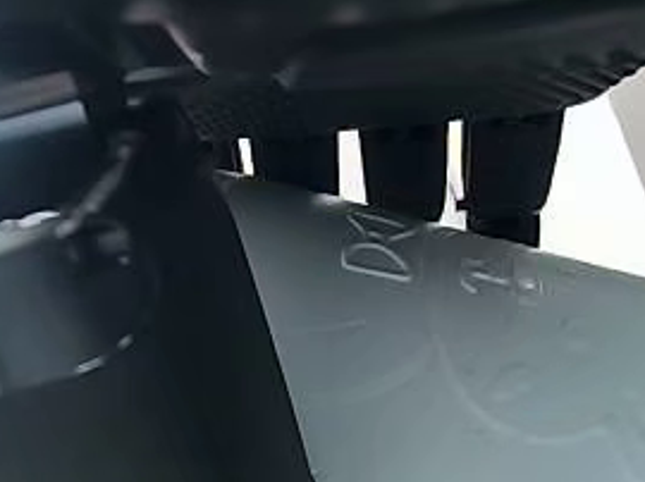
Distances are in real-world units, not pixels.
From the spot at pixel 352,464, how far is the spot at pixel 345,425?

Around 0.5 cm, point to point.

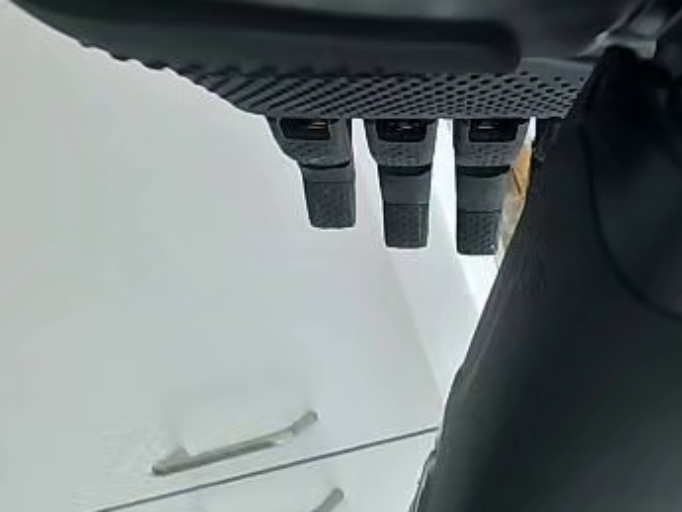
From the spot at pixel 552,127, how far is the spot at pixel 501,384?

Around 7.8 cm, point to point.

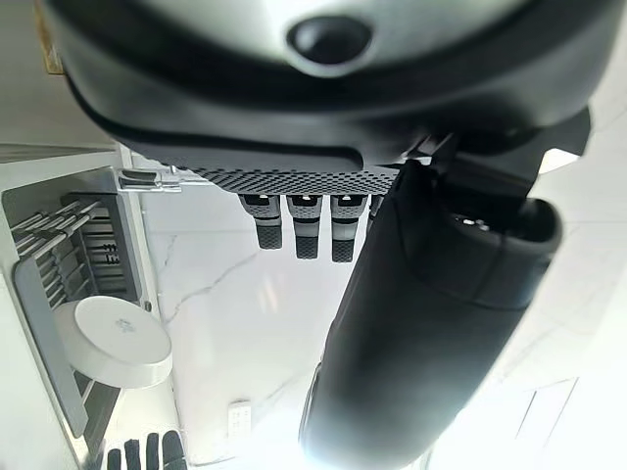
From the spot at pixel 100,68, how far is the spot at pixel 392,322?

Around 7.1 cm, point to point.

